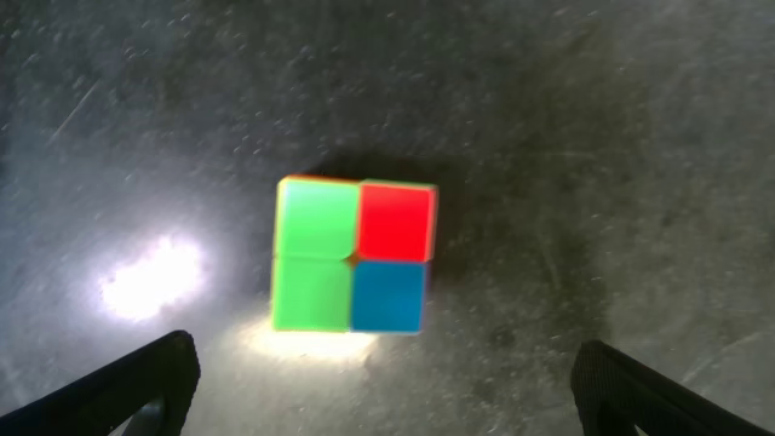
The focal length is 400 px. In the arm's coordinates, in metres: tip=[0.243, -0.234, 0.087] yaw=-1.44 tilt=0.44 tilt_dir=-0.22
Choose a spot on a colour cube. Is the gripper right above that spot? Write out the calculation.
Colour cube: pixel (354, 225)
Where the gripper would land: (371, 307)
Offset right in the picture ≈ -0.006 m
Offset up in the picture ≈ 0.027 m
Picture right, in the arm's axes = (cos(yaw), sin(yaw)) = (cos(-1.44), sin(-1.44)) = (0.130, -0.991)
Picture up, in the arm's axes = (-sin(yaw), cos(yaw)) = (0.991, 0.130)
Move = offset right × picture right + offset up × picture up = -0.006 × (0.130, -0.991) + 0.027 × (0.991, 0.130) = (0.026, 0.009) m
Goal = tip + move = (0.243, -0.234) + (0.026, 0.009) = (0.269, -0.225) m
Distance to move = √(0.026² + 0.009²) = 0.028 m
Lined up (within 0.02 m)? 0.028 ≥ 0.02, so no
